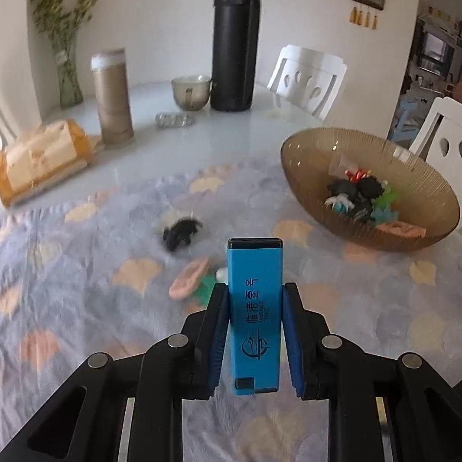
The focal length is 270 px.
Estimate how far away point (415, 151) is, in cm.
64.9
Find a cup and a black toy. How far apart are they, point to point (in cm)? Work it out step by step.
Cup: pixel (191, 91), depth ≈ 55.6 cm
Black toy: pixel (183, 232), depth ≈ 28.1 cm
Difference in the image plane ≈ 32.3 cm
Depth difference = 55.6 - 28.1 = 27.5 cm
Straight-line distance = √(difference in the image plane² + depth difference²) = √(32.3² + 27.5²) = 42.4 cm
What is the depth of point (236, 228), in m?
0.316
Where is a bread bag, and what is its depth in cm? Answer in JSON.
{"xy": [39, 158], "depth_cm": 31.9}
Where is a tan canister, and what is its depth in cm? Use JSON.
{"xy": [111, 95], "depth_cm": 39.1}
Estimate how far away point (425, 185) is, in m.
0.345
